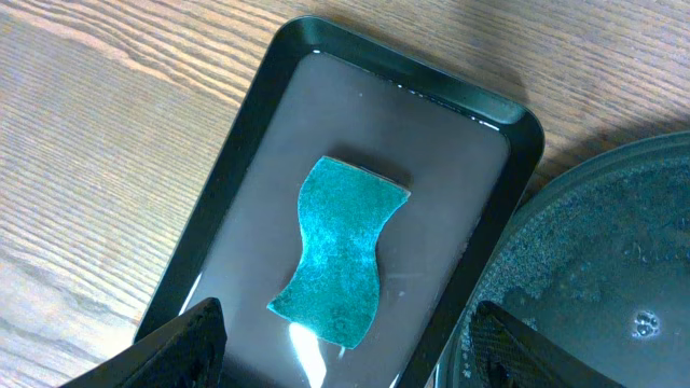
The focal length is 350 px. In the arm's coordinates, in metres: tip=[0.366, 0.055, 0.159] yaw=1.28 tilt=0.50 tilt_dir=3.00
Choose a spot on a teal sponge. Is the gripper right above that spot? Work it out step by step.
Teal sponge: at (340, 253)
Where the gripper would land: (363, 253)
Error right in the picture ≈ -0.016 m
Error up in the picture ≈ 0.000 m
Picture right, in the arm's axes = (cos(yaw), sin(yaw)) = (cos(1.28), sin(1.28)) = (0.287, 0.958)
Picture up, in the arm's axes = (-sin(yaw), cos(yaw)) = (-0.958, 0.287)
Move = error right · picture right + error up · picture up = -0.016 · (0.287, 0.958) + 0.000 · (-0.958, 0.287) = (-0.005, -0.015) m
Goal = tip + move = (0.366, 0.055) + (-0.005, -0.015) = (0.361, 0.040) m
Distance to move = √((-0.005)² + (-0.015)²) = 0.016 m
Lined up (within 0.02 m)? 0.016 < 0.02, so yes
